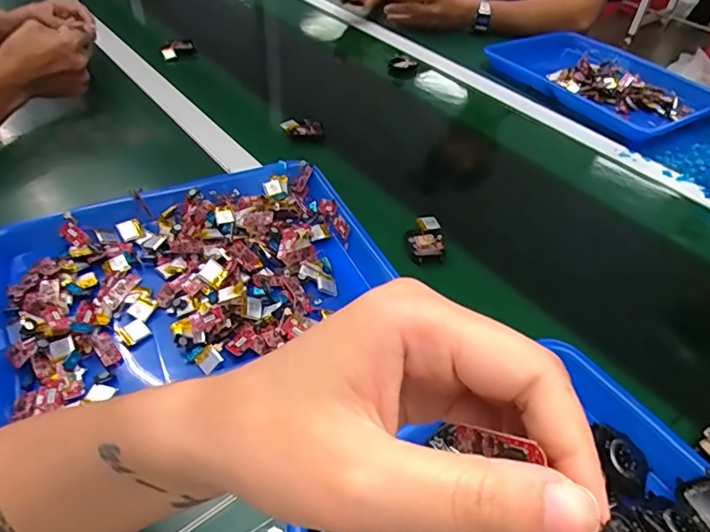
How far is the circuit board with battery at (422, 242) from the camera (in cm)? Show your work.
Edges: (420, 215), (420, 264)
True size ~ 4.9 cm
Size in the image = 264 - 215 = 49 px
Focal length ~ 500 px
Distance = focal length * true size / size in the image = 500 * 4.9 / 49 = 50.0 cm
